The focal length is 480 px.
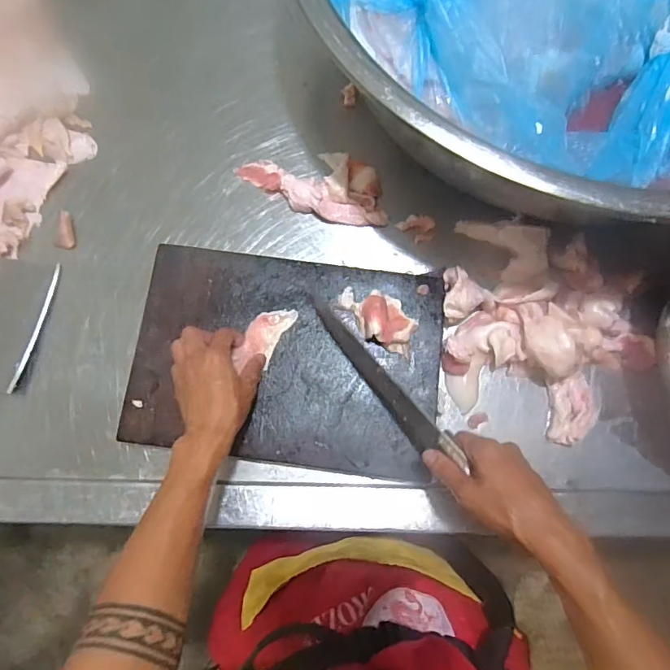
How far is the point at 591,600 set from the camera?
0.37 metres

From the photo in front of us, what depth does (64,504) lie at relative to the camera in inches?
22.69

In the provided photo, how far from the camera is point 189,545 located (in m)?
0.40

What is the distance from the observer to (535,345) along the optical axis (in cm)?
56.0

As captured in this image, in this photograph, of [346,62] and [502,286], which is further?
[502,286]

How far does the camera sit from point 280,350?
591 millimetres

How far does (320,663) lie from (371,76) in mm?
525

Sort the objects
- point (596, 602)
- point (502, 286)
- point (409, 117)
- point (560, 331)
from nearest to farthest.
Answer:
point (596, 602)
point (409, 117)
point (560, 331)
point (502, 286)

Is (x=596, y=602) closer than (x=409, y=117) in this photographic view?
Yes

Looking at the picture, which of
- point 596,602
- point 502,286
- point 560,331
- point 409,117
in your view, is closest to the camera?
point 596,602

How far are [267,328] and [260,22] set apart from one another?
51.9cm

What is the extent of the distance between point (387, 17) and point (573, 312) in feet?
1.48

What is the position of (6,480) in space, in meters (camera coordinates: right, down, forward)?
(-0.407, 0.181, 0.589)

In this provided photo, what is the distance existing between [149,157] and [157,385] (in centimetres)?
34.3

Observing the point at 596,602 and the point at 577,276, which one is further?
the point at 577,276

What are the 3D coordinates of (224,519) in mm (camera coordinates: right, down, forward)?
(-131, 219, 564)

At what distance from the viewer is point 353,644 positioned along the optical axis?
0.42 m

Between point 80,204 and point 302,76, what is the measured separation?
0.37m

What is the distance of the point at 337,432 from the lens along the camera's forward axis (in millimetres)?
570

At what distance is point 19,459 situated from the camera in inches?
23.35

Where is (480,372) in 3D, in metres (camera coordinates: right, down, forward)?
(0.186, 0.048, 0.609)

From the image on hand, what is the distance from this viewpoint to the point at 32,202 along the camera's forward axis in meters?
0.66

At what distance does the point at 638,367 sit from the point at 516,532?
322mm
